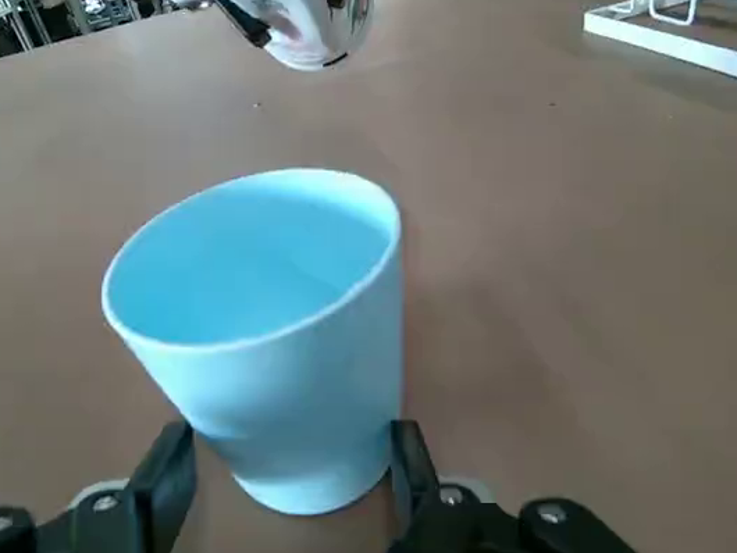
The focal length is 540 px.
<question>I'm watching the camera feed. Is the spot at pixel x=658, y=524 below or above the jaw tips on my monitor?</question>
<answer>Below.</answer>
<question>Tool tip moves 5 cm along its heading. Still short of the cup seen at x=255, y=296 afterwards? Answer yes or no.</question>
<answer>No.</answer>
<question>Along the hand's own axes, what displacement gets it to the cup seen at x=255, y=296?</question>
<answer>15 mm left, then 36 mm up, then 26 mm forward.</answer>
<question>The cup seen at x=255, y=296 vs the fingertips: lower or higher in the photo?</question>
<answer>Higher.</answer>
